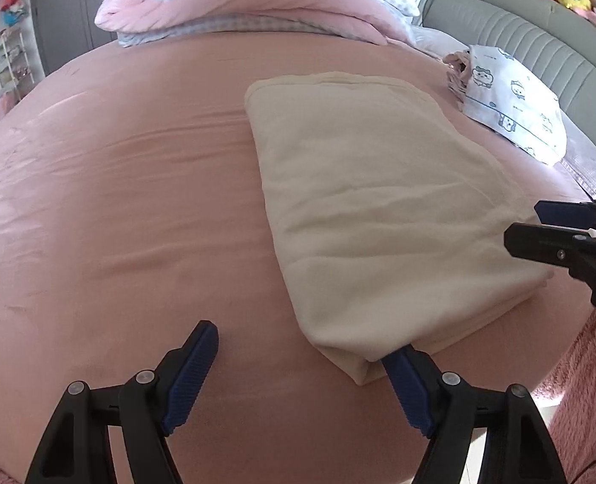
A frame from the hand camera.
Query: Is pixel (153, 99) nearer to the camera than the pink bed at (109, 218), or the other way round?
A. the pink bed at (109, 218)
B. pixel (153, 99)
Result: A
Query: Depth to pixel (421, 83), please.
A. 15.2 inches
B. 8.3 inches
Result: A
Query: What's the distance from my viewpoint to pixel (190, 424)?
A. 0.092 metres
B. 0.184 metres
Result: A
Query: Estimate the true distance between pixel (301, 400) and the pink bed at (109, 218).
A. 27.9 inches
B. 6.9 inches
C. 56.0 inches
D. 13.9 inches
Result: B
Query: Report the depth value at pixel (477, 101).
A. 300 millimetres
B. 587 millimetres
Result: A
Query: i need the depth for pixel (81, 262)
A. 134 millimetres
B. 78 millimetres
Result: A
